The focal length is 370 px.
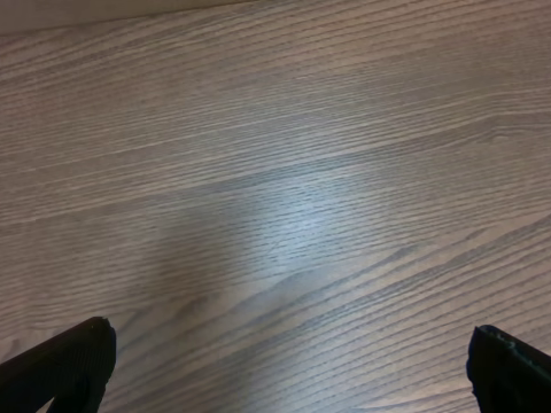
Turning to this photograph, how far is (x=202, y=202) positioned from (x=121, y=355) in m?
0.14

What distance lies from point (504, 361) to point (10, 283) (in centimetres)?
34.7

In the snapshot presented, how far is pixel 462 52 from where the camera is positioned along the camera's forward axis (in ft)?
1.18

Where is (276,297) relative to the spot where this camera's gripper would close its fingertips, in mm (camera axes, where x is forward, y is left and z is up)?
(222, 3, -43)

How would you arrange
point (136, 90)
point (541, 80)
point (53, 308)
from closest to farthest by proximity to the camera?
point (53, 308) < point (136, 90) < point (541, 80)

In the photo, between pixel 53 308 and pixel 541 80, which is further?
pixel 541 80

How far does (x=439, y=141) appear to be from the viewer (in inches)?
13.57

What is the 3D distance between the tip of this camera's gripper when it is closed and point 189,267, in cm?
23.4

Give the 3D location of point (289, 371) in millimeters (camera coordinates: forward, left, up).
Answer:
(309, -12, -137)

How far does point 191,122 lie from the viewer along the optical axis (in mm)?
333

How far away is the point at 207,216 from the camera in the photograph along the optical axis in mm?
323

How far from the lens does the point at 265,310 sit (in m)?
0.32

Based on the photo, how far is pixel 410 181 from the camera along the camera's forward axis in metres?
0.34

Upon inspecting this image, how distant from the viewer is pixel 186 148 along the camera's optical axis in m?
0.33

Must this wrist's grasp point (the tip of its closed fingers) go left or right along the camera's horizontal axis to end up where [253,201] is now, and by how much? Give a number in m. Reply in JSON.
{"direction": "left", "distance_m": 0.023}

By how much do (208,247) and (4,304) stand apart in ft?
0.54

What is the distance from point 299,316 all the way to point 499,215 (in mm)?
211

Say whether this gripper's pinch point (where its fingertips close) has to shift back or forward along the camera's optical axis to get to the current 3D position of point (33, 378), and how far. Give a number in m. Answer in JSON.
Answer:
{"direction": "back", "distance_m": 0.026}

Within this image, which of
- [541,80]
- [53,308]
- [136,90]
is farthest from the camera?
[541,80]

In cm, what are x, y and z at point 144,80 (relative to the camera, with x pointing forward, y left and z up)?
(33.5, 11.6, 11.1)

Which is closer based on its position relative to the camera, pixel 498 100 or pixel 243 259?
pixel 243 259

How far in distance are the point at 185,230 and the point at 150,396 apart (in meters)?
0.14

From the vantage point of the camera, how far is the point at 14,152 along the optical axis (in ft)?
1.05

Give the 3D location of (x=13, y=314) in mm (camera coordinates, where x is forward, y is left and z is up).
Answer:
(303, 207, -86)

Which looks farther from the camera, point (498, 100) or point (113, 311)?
point (498, 100)

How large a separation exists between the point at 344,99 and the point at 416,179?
10.0 cm

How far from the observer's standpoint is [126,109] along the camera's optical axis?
331 millimetres
